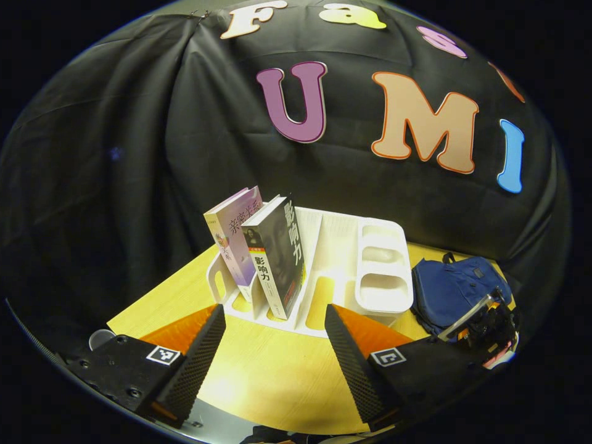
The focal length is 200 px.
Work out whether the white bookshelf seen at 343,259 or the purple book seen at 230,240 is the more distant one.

white bookshelf

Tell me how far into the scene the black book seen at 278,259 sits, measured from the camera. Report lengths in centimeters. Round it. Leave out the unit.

32

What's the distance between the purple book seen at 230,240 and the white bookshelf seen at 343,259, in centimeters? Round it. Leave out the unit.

30

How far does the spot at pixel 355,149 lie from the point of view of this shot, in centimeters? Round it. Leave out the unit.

52

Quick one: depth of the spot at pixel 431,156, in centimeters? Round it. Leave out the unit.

43

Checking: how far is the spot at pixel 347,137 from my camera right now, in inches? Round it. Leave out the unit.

20

